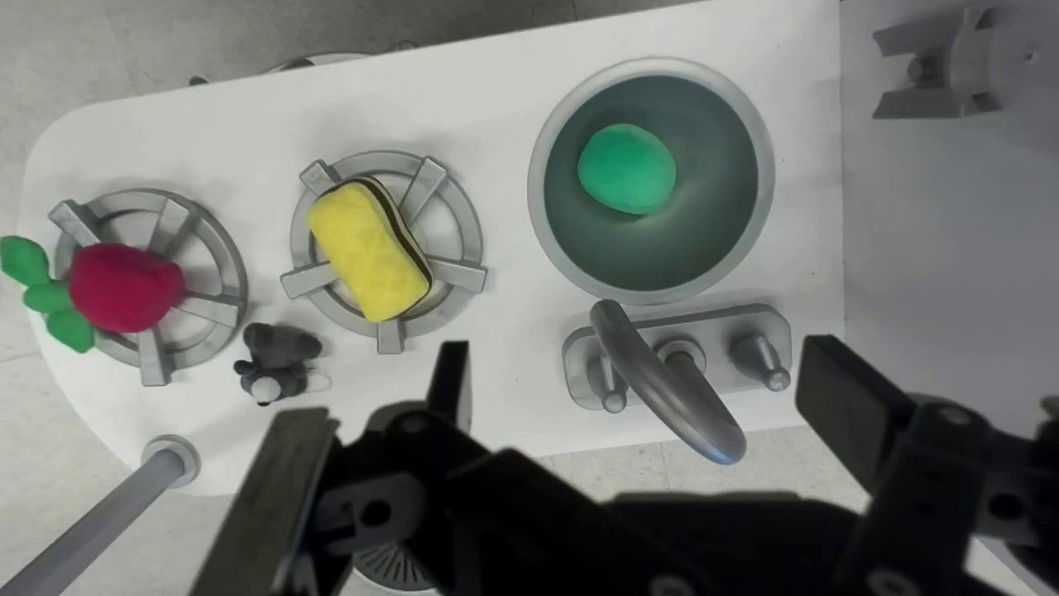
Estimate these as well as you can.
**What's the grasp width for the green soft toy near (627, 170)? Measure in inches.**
A grasp on the green soft toy near (627, 170) requires a jaw opening of about 2.6 inches.

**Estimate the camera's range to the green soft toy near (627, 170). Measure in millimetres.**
From where the picture was taken, the green soft toy near (627, 170) is about 414 millimetres away.

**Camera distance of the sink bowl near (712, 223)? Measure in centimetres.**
The sink bowl near (712, 223) sits 41.7 centimetres from the camera.

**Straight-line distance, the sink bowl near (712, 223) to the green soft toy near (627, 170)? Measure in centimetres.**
distance from the sink bowl near (712, 223) to the green soft toy near (627, 170) is roughly 6.9 centimetres

